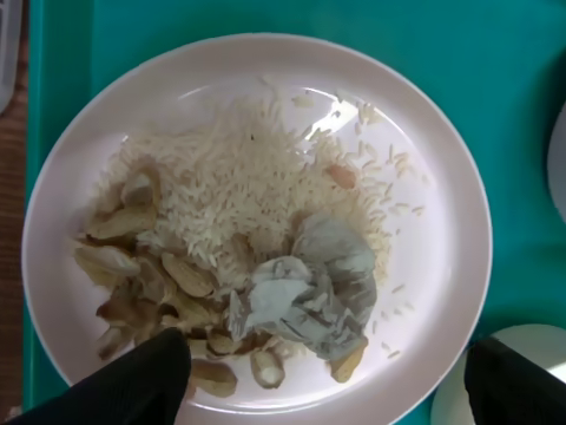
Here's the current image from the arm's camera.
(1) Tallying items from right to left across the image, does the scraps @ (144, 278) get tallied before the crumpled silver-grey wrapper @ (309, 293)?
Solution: No
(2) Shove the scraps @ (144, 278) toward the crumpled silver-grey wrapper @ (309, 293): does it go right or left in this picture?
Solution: Right
